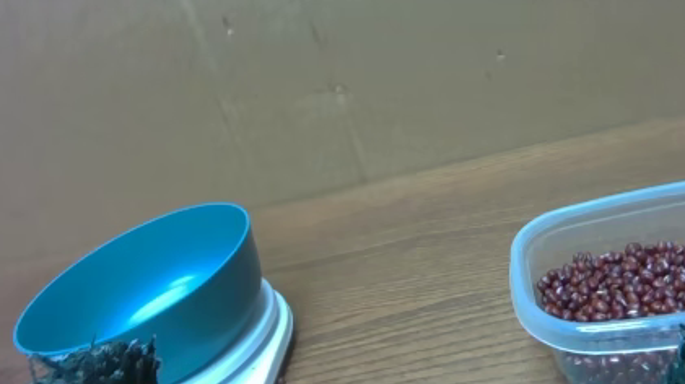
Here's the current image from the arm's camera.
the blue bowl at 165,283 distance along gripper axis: 29.9 cm
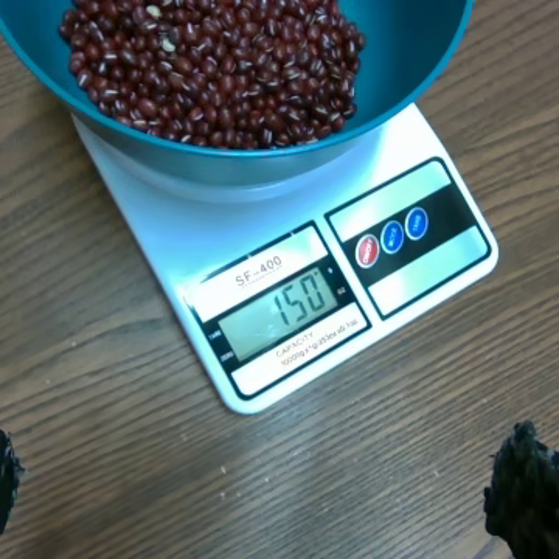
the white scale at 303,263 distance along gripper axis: 13.7 cm
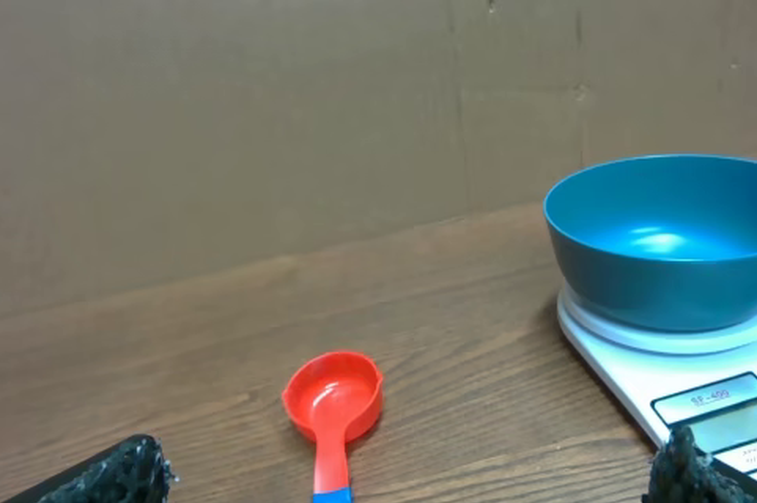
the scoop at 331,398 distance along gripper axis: 20.9 cm
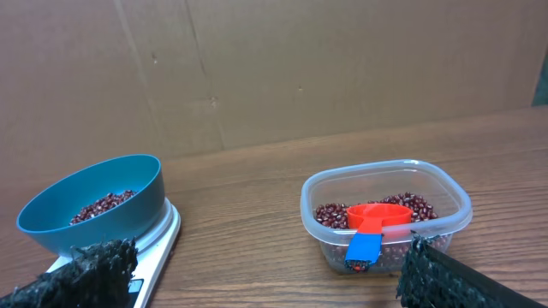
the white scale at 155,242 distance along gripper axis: 20.2 cm
